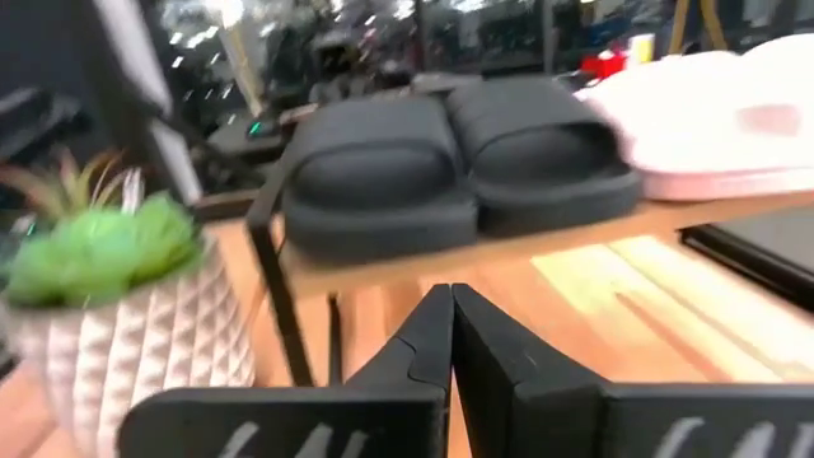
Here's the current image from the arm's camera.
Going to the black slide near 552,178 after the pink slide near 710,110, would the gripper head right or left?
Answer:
left
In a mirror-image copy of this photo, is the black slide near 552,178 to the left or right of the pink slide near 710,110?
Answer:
right
